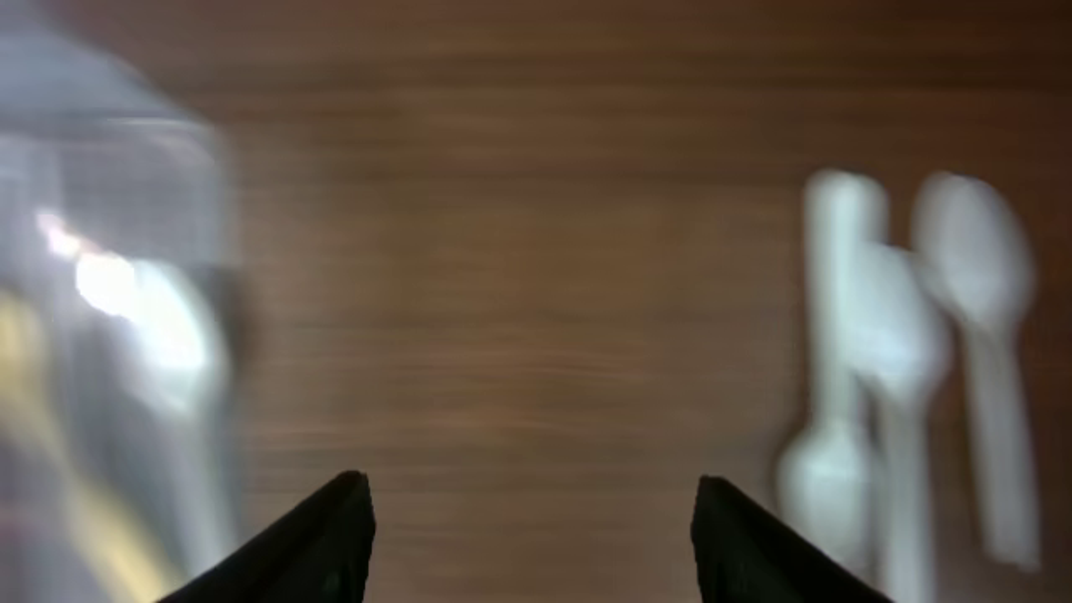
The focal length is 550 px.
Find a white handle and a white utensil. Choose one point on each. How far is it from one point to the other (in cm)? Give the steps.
White handle: at (1007, 493), depth ~ 23.7 cm
White utensil: at (968, 237), depth ~ 23.3 cm
Difference in the image plane ~ 11.4 cm
Depth difference = 23.7 - 23.3 = 0.4 cm
Total distance = sqrt(difference in the image plane**2 + depth difference**2) = sqrt(11.4**2 + 0.4**2) = 11.4 cm
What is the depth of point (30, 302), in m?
0.224
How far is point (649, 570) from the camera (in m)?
0.235
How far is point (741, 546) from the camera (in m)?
0.073
